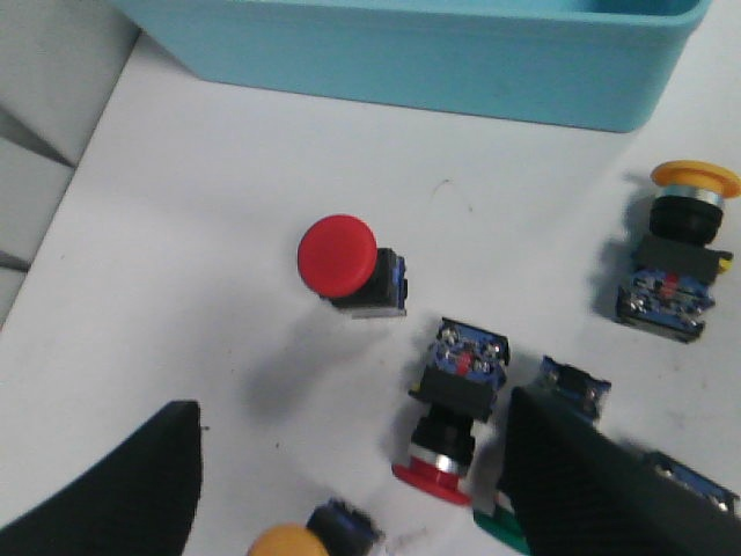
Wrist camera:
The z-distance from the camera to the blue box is 24.3 centimetres.
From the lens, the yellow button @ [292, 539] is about 21.9 centimetres away.
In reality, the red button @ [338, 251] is 3.7 centimetres wide.
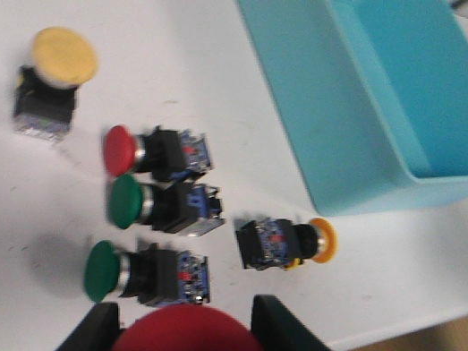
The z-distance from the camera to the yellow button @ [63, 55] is 24.3 centimetres.
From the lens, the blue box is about 53.3 centimetres away.
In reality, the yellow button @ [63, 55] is 3.4 centimetres wide.
